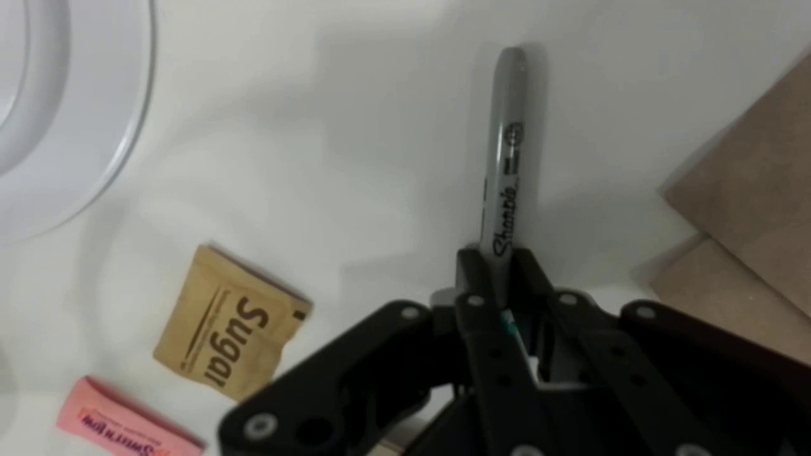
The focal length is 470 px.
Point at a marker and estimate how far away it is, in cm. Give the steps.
Pixel: (508, 102)
Endpoints: (486, 175), (518, 178)
Size in the image = √((518 − 486)² + (178 − 175)²) = 32 px
Actual size ≈ 1.1 cm
Distance = focal length × actual size ÷ size in the image = 470 × 1.1 ÷ 32 = 16.2 cm
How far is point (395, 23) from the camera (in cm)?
14.8
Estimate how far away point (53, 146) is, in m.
0.167
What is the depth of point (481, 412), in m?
0.079
